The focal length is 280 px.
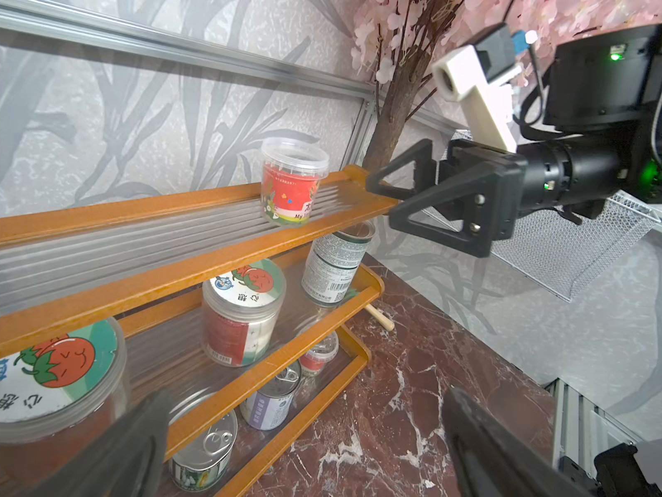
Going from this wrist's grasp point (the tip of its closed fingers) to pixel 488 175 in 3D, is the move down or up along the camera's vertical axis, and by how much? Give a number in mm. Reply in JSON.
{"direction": "up", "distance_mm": 98}

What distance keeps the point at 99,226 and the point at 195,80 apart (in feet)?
1.153

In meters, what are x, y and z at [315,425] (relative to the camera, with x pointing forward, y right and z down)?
(0.433, -0.027, 0.258)

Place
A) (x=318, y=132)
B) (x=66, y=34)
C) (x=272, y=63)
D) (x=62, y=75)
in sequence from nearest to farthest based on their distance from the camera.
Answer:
(x=66, y=34) → (x=62, y=75) → (x=272, y=63) → (x=318, y=132)

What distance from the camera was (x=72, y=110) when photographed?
340 millimetres

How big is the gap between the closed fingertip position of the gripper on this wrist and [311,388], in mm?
413

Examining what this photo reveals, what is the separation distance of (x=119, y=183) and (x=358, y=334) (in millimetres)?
525

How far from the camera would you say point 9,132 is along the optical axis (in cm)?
30.4

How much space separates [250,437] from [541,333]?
0.708 m

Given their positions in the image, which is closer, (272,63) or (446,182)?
(446,182)

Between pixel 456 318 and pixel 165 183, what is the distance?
2.654 ft

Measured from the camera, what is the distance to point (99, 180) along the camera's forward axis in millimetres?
406

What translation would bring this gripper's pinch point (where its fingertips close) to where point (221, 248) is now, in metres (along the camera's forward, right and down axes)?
(0.131, -0.083, -0.050)

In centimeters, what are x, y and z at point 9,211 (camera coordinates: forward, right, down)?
(33.9, -44.1, -4.7)

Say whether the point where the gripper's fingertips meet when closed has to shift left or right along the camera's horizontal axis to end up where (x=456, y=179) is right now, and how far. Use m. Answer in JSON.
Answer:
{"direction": "right", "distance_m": 0.101}

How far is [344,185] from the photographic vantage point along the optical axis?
16.91 inches

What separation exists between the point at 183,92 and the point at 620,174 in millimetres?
549

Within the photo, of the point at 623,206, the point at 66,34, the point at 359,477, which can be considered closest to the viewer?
the point at 66,34

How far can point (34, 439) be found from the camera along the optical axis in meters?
0.144

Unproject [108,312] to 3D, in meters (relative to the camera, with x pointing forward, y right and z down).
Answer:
(0.149, -0.129, 0.034)

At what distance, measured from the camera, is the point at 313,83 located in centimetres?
60.9

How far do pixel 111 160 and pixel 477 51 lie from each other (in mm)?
490

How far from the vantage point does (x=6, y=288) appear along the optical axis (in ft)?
0.460

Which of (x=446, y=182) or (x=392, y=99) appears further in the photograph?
(x=392, y=99)

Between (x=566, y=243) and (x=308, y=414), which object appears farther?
(x=566, y=243)

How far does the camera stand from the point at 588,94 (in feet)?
0.776

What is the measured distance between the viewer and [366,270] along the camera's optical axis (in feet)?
1.583
